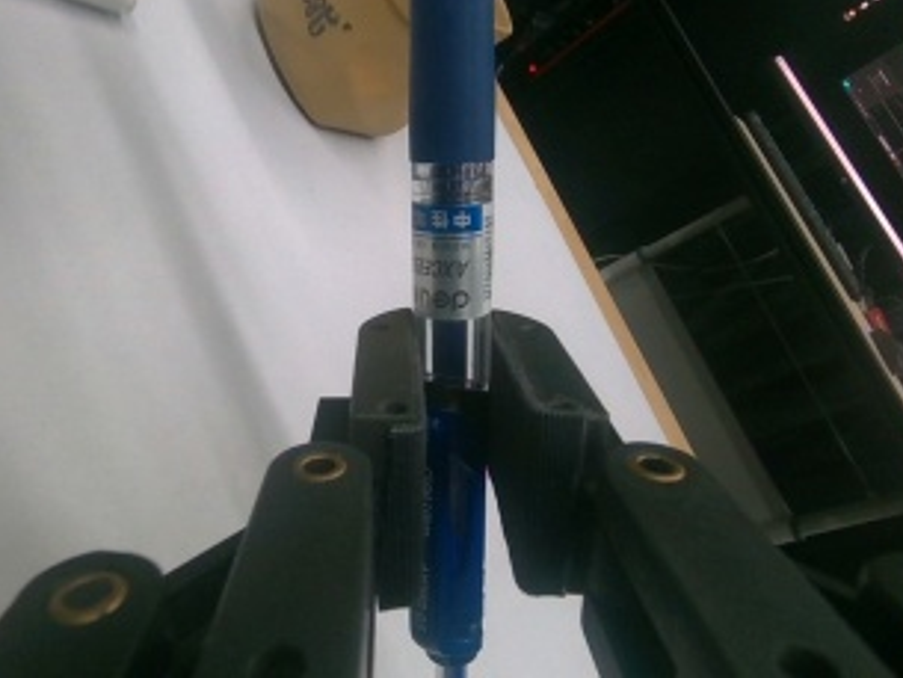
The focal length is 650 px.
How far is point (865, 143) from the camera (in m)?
1.36
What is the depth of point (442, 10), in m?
0.09
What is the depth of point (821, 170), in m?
1.42
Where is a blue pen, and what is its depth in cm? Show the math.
Position in the image: (463, 131)
Edges: (418, 321), (489, 321)
Size in the image = 489 − 418 = 71 px
True size ≈ 1.0 cm
Depth = focal length × true size ÷ size in the image = 650 × 1.0 ÷ 71 = 9.2 cm
